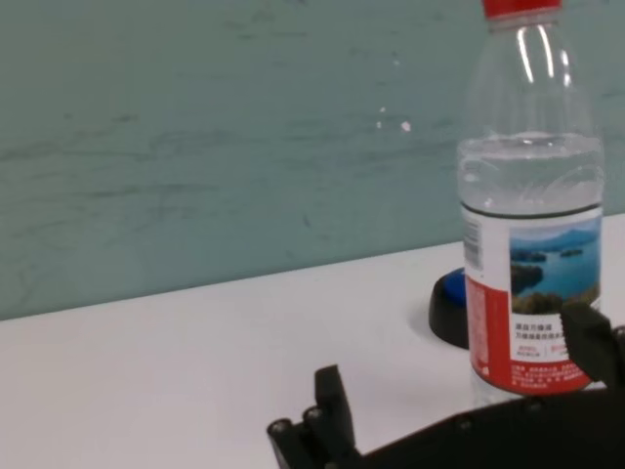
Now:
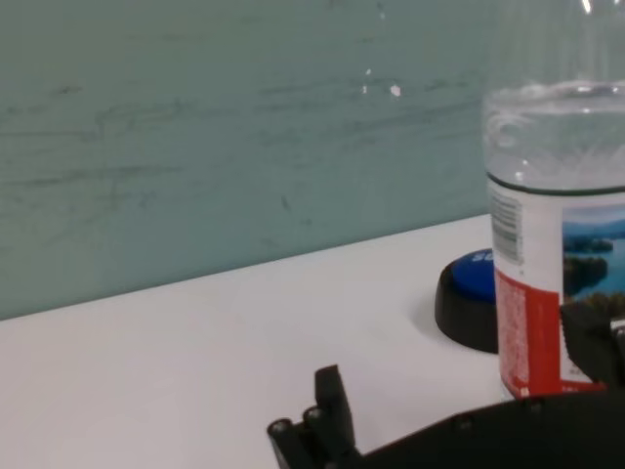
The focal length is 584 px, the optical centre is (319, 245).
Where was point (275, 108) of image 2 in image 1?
[301, 139]
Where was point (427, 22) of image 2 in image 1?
[435, 70]
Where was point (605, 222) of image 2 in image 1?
[541, 239]
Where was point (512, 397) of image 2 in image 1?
[477, 376]
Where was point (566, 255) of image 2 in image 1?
[513, 263]
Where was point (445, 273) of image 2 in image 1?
[438, 285]
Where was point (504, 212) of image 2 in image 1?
[471, 230]
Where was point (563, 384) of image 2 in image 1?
[513, 363]
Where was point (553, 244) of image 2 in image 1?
[503, 255]
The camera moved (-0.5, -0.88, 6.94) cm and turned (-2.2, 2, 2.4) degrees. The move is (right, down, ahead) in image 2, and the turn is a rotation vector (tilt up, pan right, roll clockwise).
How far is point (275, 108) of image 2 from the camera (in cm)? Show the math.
Match in image 1: (301, 139)
Lens distortion: small
Without the rotation = (301, 139) rotated by (2.2, -2, -2.4) degrees = (275, 117)
Disparity in y = 117 − 108 = 9 px, too small to triangulate
Depth ≈ 46.5 cm
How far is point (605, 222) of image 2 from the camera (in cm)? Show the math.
Match in image 1: (541, 239)
Lens distortion: small
Without the rotation = (541, 239) rotated by (2.2, -2, -2.4) degrees = (517, 208)
Disparity in x = 517 − 605 = -88 px
Pixels from centre = 517 − 319 = 198 px
Depth = (focal length × move right − pixels from centre × move ahead) ÷ disparity = (584 × (-0.5) − 198 × 6.94) ÷ (-88) = (-292 − 1374.12) ÷ (-88) = -1666.12 ÷ (-88) = 18.9 cm
